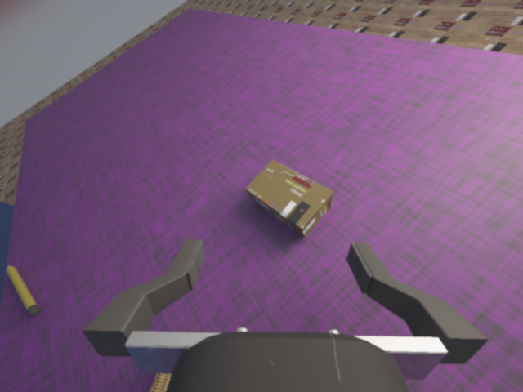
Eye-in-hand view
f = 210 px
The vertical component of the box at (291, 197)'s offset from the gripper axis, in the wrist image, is 0.7cm up.
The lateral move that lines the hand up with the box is 1.7cm to the right.
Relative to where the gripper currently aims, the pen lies 32.0cm to the left and 13.4cm down.
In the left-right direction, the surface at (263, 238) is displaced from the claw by 0.9cm to the left.
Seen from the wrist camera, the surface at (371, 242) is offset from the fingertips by 8.5cm to the right.
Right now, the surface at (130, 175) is 30.7cm from the gripper tips.
